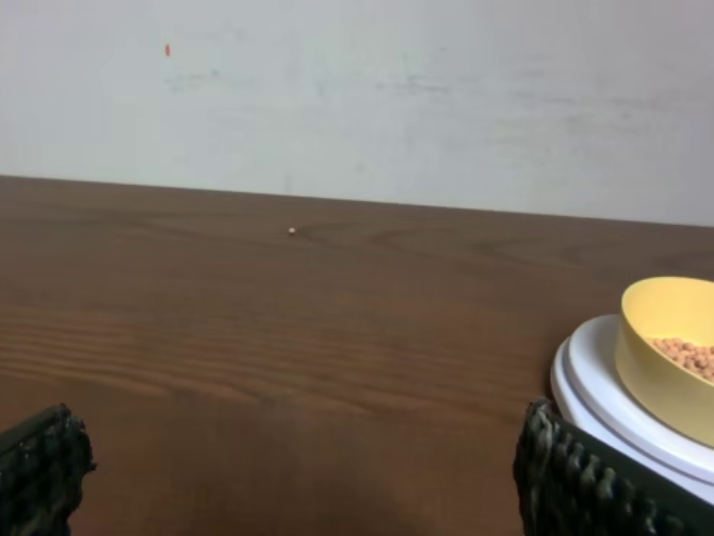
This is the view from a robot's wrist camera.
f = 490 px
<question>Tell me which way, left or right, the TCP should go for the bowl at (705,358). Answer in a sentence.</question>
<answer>For alignment with the bowl at (705,358), the direction of travel is right.</answer>
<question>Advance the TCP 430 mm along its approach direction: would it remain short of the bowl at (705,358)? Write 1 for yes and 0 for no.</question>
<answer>0</answer>
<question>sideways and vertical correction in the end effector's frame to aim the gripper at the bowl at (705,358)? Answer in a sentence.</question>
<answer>Aligning the claw with the bowl at (705,358) in the gripper's frame takes 251 mm right and 110 mm down.</answer>
